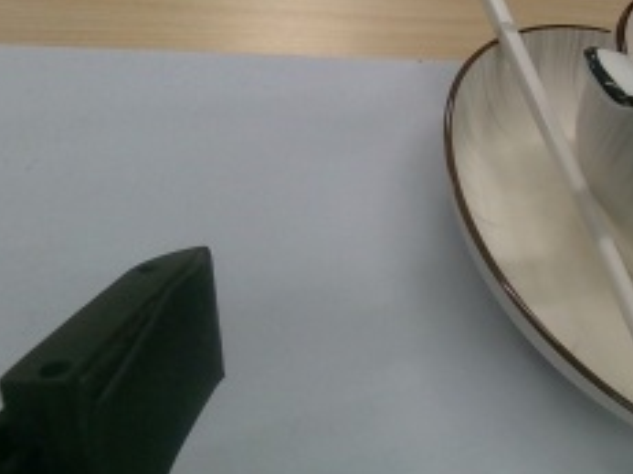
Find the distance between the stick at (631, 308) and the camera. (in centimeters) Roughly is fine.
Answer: 15
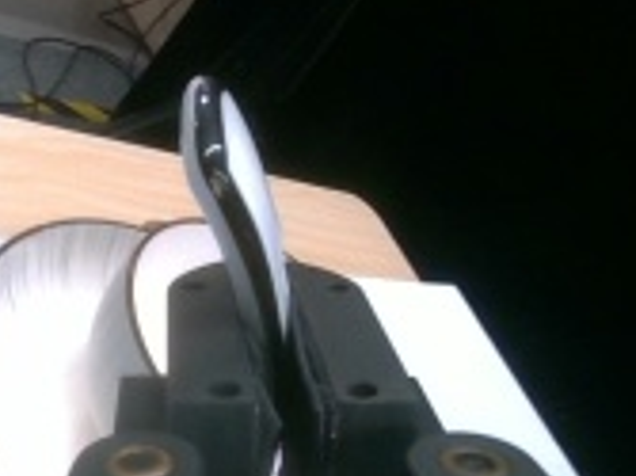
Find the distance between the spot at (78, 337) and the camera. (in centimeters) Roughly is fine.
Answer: 31
